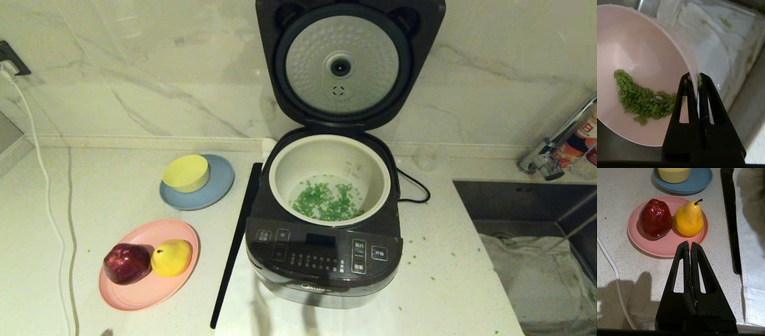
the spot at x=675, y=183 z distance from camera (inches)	20.8
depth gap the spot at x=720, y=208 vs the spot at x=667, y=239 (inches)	3.4
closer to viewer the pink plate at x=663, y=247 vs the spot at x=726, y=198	pink plate at x=663, y=247
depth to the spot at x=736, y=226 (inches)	17.2
